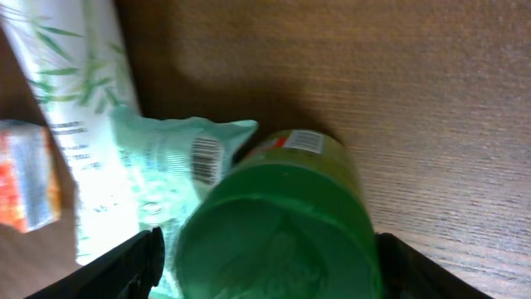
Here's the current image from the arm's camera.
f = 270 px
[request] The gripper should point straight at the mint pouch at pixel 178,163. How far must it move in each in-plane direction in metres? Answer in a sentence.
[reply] To point right at the mint pouch at pixel 178,163, I need to shift 0.039 m to the left and 0.013 m up.
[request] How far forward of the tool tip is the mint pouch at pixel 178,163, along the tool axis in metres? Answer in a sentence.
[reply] The gripper's remaining advance to be level with the mint pouch at pixel 178,163 is 0.039 m.
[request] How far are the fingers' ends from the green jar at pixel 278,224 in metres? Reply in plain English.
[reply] Straight-line range from the fingertips to the green jar at pixel 278,224: 0.026 m.
